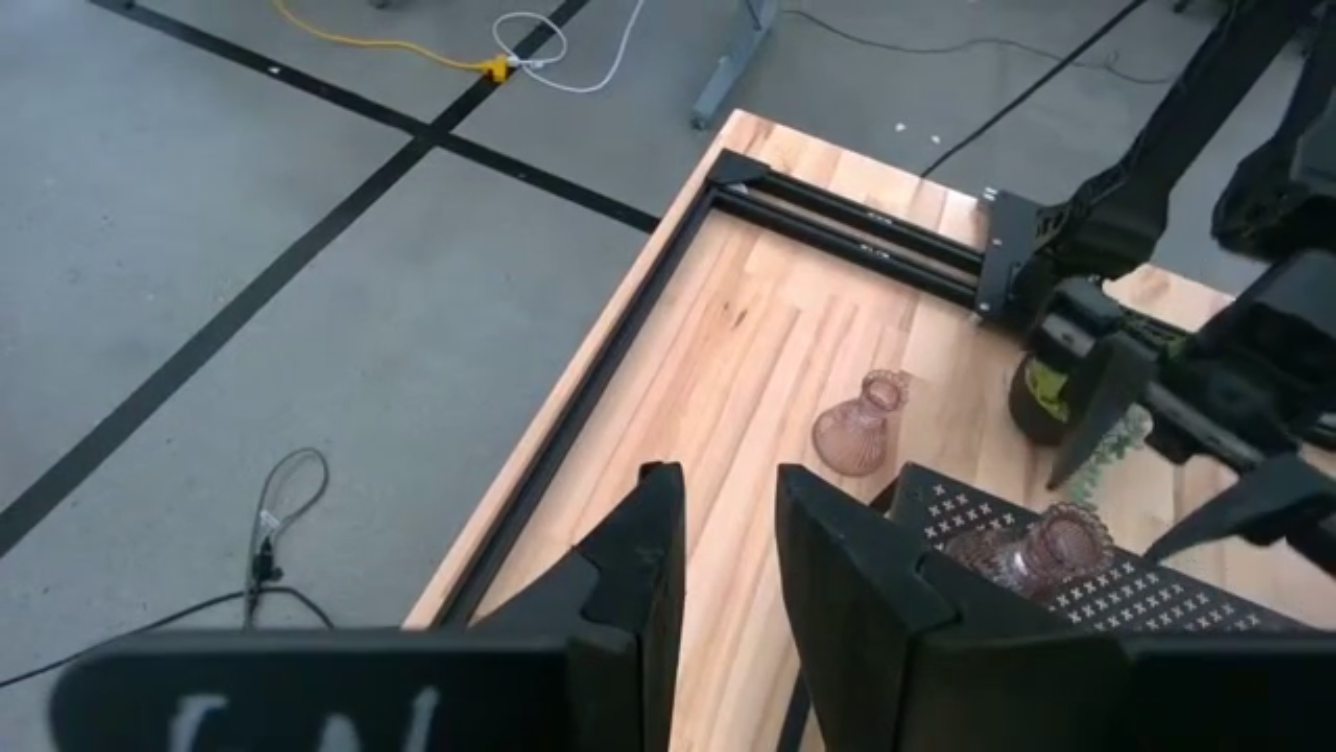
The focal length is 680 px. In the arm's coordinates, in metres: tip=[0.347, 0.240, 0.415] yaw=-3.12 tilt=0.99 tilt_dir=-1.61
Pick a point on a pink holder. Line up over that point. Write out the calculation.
Pink holder: at (1055, 546)
Where the gripper would land: below the picture
Error right in the picture ≈ 0.203 m
Error up in the picture ≈ 0.089 m
Picture right, in the arm's axes = (cos(yaw), sin(yaw)) = (cos(-3.12), sin(-3.12)) = (-1.000, -0.022)
Picture up, in the arm's axes = (-sin(yaw), cos(yaw)) = (0.022, -1.000)
Move = error right * picture right + error up * picture up = 0.203 * (-1.000, -0.022) + 0.089 * (0.022, -1.000) = (-0.201, -0.093) m
Target = tip + move = (0.347, 0.240) + (-0.201, -0.093) = (0.146, 0.147) m
Length of the move = sqrt((-0.201)^2 + (-0.093)^2) = 0.221 m
Lined up before the move (within 0.02 m)? 0.221 >= 0.02, so no
